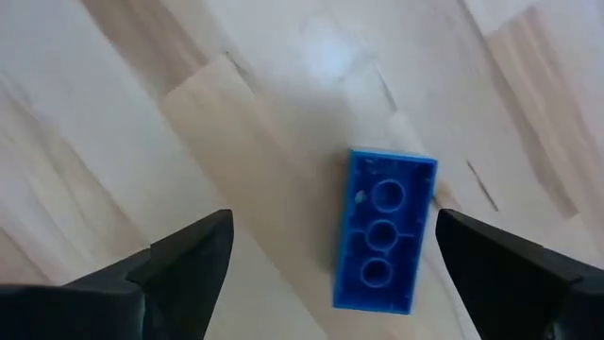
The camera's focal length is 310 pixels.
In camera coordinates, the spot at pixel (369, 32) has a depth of 12.6 cm.
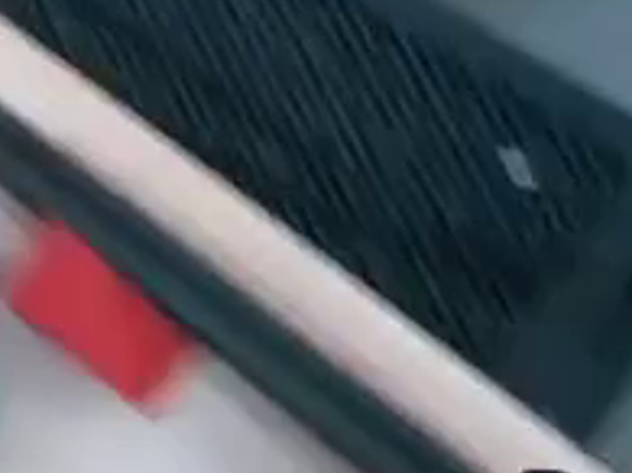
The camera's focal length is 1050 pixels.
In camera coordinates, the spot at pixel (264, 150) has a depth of 65.0 cm.
